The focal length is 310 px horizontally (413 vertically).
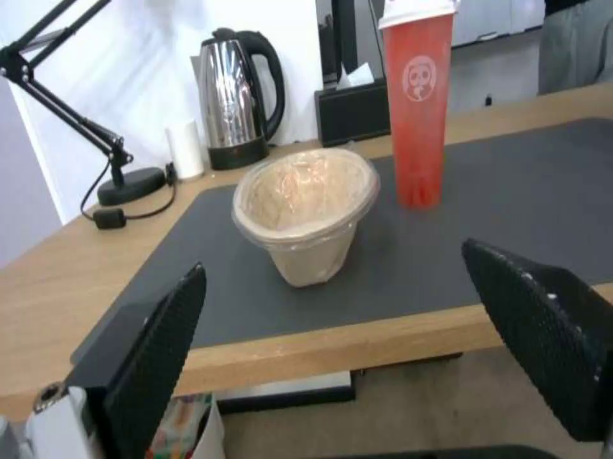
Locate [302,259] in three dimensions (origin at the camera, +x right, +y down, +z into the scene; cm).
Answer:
(-0.5, 1.8, 27.2)

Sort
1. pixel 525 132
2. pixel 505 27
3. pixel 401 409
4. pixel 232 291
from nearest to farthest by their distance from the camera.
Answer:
pixel 232 291, pixel 525 132, pixel 401 409, pixel 505 27

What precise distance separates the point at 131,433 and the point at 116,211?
554mm

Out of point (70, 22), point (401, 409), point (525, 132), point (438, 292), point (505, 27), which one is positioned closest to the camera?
point (438, 292)

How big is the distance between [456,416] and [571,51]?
116.1 cm

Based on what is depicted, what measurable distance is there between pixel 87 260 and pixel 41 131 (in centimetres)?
65.1

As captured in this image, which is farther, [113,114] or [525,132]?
[113,114]

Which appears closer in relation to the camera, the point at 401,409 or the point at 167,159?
the point at 167,159

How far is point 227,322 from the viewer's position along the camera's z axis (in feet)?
0.93

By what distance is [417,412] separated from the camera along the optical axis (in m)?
1.13

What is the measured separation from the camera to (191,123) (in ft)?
2.30

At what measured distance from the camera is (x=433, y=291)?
27.4 centimetres

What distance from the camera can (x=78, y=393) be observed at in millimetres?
61

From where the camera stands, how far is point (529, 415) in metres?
1.07

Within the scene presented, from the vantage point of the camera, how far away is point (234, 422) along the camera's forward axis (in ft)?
3.96

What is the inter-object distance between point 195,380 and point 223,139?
553 millimetres

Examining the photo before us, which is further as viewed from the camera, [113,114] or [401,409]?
[401,409]

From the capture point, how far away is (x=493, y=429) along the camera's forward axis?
3.438 ft

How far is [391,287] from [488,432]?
1.03 metres

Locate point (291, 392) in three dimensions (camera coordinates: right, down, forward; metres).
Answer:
(-0.069, 0.484, 1.256)

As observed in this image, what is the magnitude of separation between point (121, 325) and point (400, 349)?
0.21 metres

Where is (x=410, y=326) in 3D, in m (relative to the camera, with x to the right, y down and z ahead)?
(0.080, 0.055, 0.245)

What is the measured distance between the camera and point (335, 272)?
0.31 metres
